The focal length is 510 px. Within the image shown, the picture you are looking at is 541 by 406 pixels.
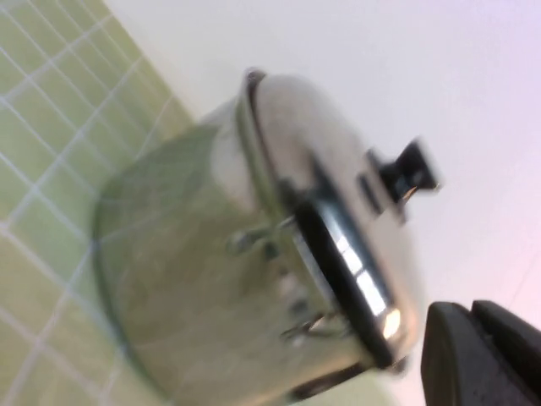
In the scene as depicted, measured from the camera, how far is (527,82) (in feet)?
1.72

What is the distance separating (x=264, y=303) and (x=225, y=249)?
0.119 feet

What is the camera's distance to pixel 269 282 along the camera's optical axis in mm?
274

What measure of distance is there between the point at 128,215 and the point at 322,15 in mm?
309

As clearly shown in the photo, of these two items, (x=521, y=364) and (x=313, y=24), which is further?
(x=313, y=24)

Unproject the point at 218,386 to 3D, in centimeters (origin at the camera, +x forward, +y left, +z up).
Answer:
(31.5, 3.0, -10.8)

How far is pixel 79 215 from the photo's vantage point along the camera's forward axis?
1.156ft

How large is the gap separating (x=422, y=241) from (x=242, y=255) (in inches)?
16.29

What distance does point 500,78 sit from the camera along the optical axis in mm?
527

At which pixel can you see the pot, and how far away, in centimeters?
(185, 253), 29.4 centimeters

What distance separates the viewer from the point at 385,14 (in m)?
0.51

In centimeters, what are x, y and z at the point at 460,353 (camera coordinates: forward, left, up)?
(8.8, -3.3, -2.5)

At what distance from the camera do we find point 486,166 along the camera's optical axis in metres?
0.58

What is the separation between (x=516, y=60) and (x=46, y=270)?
472mm

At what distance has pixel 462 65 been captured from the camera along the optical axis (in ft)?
1.73

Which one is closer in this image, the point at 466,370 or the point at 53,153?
the point at 466,370

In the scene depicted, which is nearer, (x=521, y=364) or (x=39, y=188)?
(x=521, y=364)

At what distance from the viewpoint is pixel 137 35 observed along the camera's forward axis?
0.55 meters
